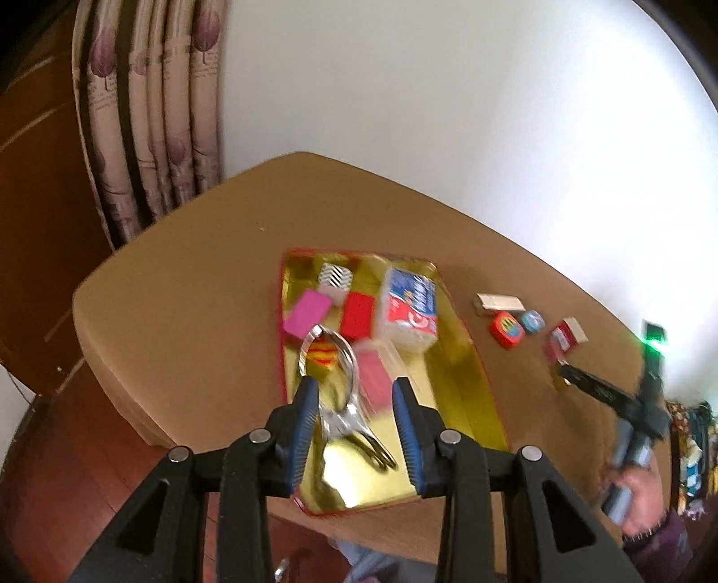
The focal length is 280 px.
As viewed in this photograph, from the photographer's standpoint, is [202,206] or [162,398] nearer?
[162,398]

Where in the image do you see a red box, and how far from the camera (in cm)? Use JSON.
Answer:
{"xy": [359, 315], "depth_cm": 27.5}

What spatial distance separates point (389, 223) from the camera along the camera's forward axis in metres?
0.449

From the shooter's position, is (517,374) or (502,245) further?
(502,245)

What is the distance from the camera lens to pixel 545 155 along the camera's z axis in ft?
1.227

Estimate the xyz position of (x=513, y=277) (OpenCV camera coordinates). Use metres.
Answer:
(0.290, -0.054, 0.438)

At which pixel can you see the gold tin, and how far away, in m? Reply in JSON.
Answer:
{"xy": [453, 380], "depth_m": 0.258}

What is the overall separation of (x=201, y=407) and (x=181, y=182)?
0.728 metres

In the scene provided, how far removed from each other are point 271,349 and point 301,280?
83mm

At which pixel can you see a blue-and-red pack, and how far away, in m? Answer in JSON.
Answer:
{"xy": [409, 310], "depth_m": 0.268}

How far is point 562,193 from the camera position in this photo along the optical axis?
40.3 cm

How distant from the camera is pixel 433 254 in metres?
0.421

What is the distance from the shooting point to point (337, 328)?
27.6cm

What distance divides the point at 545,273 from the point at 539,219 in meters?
0.117

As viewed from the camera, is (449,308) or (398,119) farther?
(398,119)

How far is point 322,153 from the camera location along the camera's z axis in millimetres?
590

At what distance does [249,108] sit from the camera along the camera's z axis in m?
0.558

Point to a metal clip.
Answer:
[343,403]

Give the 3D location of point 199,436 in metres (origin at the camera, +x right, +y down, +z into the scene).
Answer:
(-0.130, 0.110, 0.189)

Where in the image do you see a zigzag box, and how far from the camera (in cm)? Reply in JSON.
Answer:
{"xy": [336, 274], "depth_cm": 28.5}

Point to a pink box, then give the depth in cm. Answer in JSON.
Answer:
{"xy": [306, 317], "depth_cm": 25.9}

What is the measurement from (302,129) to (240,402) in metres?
0.618

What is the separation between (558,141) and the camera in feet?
1.111
